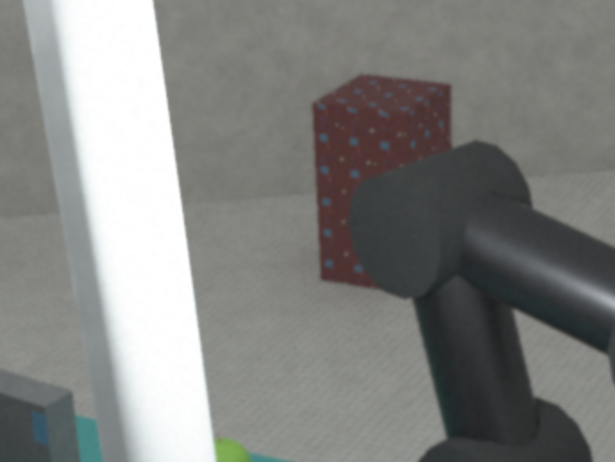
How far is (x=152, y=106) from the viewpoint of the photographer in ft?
3.406

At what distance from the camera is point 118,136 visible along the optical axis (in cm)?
102.8

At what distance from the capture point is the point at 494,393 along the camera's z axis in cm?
141.4

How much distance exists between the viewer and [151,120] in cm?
103.8

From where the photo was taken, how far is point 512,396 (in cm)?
141.9

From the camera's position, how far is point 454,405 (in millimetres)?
1426

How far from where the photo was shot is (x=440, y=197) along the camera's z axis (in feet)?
4.492
